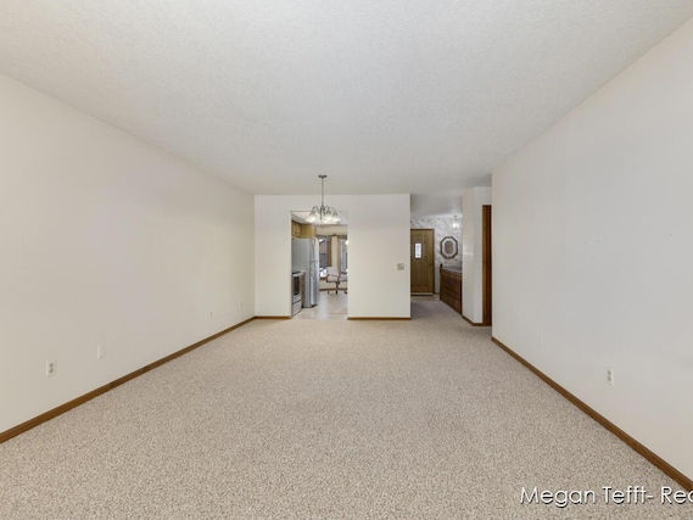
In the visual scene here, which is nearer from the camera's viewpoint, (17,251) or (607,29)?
(607,29)

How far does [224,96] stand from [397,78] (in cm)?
136

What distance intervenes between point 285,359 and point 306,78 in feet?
9.98

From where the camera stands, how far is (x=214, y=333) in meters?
4.73

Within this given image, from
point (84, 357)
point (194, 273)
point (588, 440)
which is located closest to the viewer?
point (588, 440)

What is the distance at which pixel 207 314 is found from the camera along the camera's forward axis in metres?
4.56

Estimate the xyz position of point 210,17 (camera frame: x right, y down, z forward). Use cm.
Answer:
(-71, -128, 160)

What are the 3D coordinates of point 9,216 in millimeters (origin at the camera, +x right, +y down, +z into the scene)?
(-2380, -311, 2220)

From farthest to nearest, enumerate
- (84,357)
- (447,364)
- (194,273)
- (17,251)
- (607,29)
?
(194,273) > (447,364) > (84,357) > (17,251) > (607,29)

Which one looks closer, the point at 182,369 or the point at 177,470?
the point at 177,470

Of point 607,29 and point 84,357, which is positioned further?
point 84,357

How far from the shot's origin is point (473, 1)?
1.43m

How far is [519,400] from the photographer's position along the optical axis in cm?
251

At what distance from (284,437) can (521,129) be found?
3453 mm

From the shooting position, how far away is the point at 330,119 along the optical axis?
2.73 meters

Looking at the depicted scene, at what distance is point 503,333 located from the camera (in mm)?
3941

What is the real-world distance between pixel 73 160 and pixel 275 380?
268 centimetres

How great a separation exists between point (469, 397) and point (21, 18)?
391cm

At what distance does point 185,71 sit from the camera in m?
2.07

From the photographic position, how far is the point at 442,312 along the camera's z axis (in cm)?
666

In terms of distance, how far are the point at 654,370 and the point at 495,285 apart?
258 cm

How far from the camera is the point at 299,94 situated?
232 cm

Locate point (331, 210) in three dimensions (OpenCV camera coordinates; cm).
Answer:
(-26, -100, 591)
